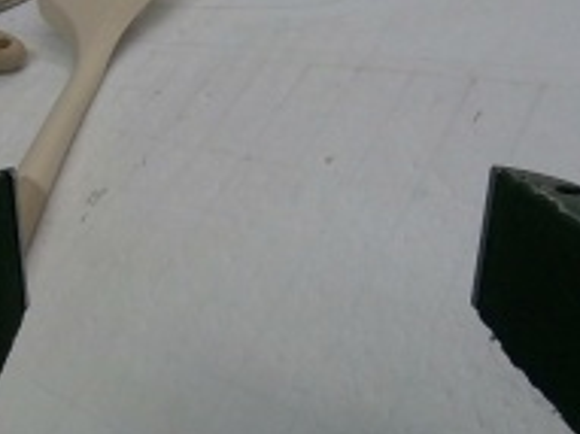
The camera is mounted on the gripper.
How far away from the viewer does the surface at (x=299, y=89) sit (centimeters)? 23.5 cm
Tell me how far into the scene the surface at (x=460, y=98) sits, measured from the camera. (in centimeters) 21.0 cm
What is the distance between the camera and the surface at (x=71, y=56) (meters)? 0.302 m
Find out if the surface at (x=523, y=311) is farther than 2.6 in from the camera yes
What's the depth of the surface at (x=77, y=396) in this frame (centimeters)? 17.6 cm
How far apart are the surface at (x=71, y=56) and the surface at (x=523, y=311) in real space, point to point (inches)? 10.3 in
